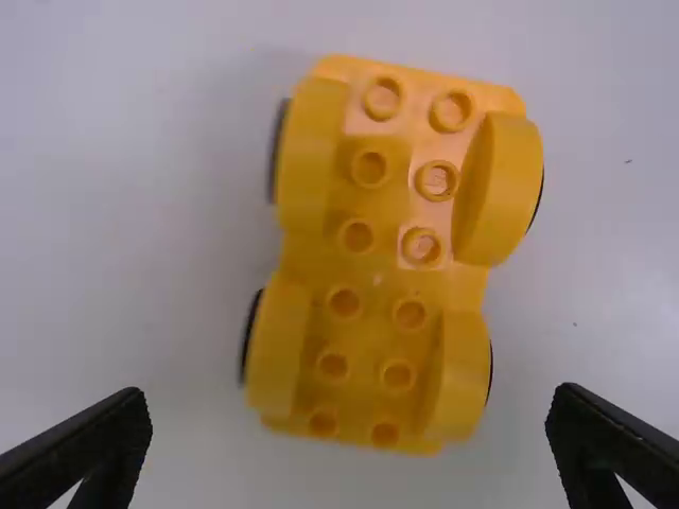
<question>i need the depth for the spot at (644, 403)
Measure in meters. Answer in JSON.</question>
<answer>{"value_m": 0.125}</answer>
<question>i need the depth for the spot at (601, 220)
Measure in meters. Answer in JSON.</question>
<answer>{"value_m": 0.115}</answer>
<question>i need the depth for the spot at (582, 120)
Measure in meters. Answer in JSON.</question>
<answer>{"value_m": 0.110}</answer>
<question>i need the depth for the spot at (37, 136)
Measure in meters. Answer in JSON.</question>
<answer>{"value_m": 0.109}</answer>
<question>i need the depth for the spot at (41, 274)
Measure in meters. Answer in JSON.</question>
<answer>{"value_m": 0.116}</answer>
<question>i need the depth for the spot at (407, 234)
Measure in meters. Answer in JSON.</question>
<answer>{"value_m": 0.089}</answer>
